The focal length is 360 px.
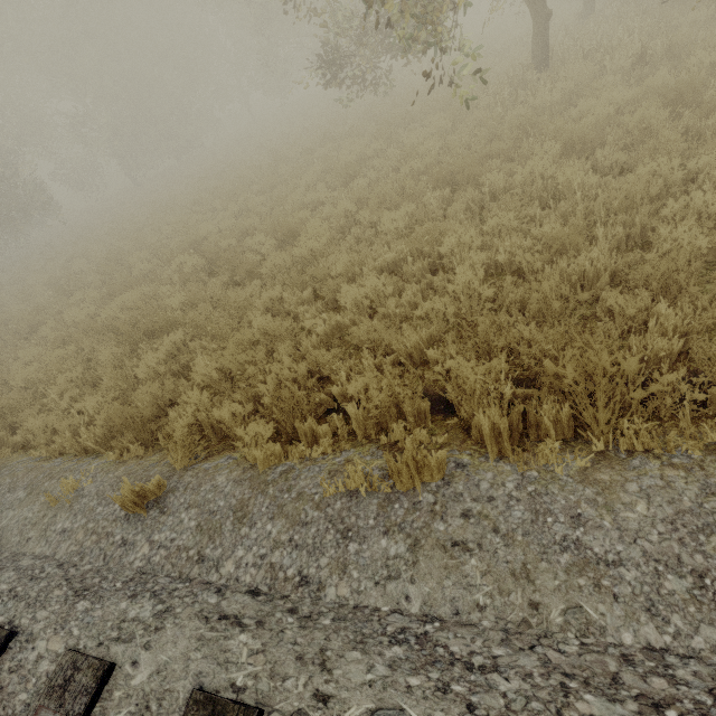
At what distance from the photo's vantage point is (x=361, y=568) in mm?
2426

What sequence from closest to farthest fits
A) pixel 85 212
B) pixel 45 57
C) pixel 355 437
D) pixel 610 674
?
pixel 610 674 < pixel 355 437 < pixel 45 57 < pixel 85 212

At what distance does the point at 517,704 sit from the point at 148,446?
16.1 ft

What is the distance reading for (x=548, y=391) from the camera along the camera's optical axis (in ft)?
10.7

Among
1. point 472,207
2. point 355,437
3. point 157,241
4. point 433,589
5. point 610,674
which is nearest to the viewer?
point 610,674

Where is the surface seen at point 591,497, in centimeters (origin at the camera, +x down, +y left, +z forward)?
(88, -147, 225)

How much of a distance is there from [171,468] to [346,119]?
17614 mm

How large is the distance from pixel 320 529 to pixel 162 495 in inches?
75.2

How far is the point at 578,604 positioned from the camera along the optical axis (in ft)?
6.25

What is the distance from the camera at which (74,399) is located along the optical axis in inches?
280

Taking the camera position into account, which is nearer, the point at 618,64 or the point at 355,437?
the point at 355,437

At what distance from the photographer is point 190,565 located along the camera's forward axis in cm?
292

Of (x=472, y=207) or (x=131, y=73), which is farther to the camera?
(x=131, y=73)

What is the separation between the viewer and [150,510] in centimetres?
353

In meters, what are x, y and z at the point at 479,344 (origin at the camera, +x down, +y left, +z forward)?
(-0.15, -1.28, 3.76)

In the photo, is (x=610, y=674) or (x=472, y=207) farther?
(x=472, y=207)

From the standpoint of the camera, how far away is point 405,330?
4.50 m

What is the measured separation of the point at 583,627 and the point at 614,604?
0.20 m

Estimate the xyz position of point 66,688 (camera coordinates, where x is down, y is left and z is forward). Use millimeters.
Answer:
(2186, 1927, 2367)

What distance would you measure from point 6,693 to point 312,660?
2408 millimetres

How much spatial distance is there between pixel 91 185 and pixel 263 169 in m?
28.4

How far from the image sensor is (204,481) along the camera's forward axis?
357 cm

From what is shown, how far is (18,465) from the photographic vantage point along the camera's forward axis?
17.4 feet
